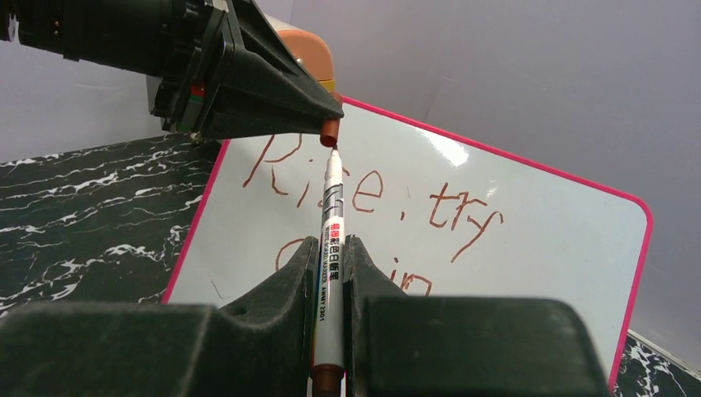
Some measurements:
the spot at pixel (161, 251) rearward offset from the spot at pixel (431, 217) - 12.1 centimetres
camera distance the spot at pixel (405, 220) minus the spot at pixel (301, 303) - 25.3 centimetres
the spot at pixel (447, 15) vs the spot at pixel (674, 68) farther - the spot at pixel (447, 15)
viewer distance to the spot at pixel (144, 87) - 65.6 centimetres
